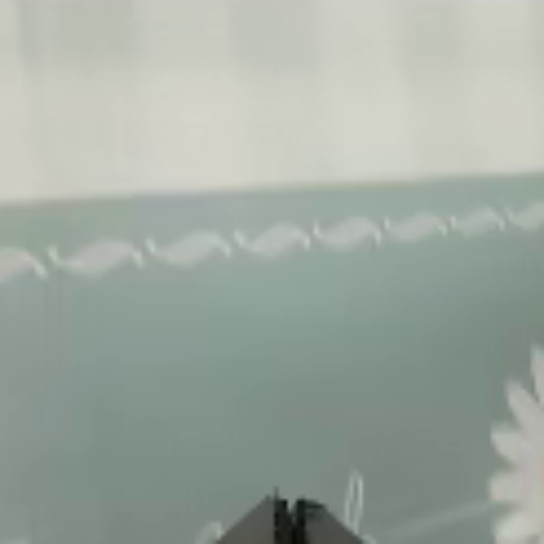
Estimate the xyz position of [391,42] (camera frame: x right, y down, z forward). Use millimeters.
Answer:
(45, -87, 411)

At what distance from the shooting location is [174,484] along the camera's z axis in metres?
0.347

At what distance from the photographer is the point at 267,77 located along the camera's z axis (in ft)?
1.241

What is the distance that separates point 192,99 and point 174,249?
5.1 centimetres

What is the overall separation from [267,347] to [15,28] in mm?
131

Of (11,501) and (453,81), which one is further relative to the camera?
(453,81)

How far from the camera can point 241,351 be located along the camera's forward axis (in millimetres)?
365

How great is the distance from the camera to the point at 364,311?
0.396 m

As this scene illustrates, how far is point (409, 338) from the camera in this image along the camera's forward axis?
0.407 meters

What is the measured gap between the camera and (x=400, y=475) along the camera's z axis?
1.315 ft

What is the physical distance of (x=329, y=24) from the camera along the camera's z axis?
39.5cm

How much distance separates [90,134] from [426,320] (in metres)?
0.151

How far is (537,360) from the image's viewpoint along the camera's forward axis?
447 millimetres

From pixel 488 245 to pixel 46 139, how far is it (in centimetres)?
19.1

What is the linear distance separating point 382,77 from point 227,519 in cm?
17.5

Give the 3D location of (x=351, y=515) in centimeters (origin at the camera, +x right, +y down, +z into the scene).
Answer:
(2.9, 9.0, 38.5)

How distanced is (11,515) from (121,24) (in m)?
0.157

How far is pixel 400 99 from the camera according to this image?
0.413 meters

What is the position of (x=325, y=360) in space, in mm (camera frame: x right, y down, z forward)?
(19, 32, 384)
